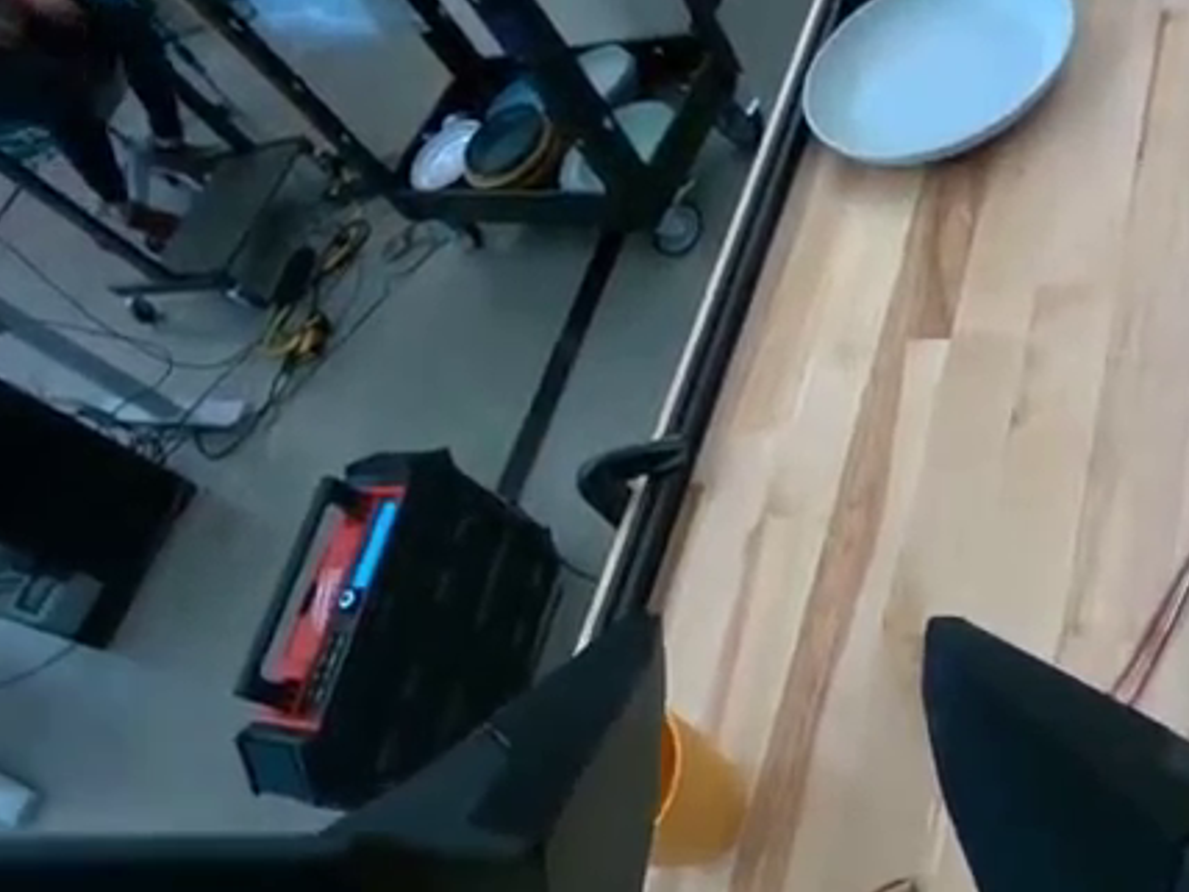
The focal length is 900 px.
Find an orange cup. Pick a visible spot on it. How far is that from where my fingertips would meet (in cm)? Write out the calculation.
Where the fingertips would meet: at (797, 651), depth ≈ 11.0 cm
Orange cup: at (701, 787), depth ≈ 42.3 cm
Forward = object depth − fingertip depth = 42.3 − 11.0 = 31.3 cm
Right of the fingertips ≈ -1.6 cm
Down from the fingertips ≈ 11.9 cm
Total distance = √(forward² + right² + down²) = √(31.3² + (-1.6)² + 11.9²) = 33.5 cm
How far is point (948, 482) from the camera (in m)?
0.517
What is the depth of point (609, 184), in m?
1.704
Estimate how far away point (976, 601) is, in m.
0.478
